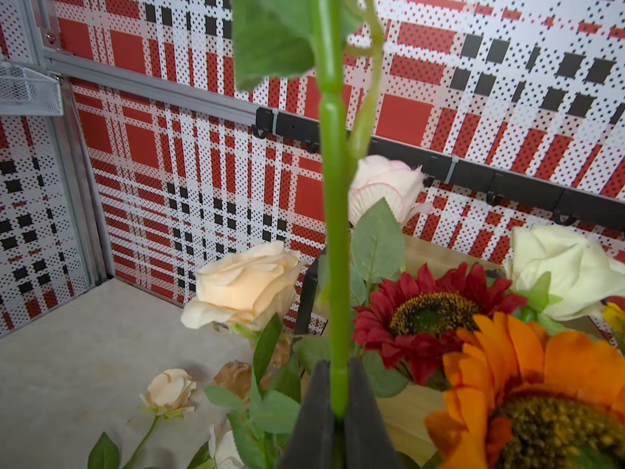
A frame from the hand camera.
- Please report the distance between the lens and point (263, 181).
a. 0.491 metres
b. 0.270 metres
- a
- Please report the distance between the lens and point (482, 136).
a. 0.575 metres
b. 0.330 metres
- b
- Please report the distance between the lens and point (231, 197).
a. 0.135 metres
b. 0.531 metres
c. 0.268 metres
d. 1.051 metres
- b
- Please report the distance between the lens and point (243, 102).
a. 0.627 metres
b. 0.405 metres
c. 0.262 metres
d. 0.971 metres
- b
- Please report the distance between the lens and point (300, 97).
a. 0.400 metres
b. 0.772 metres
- a
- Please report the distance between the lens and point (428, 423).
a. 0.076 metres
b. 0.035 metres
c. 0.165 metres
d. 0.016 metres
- a
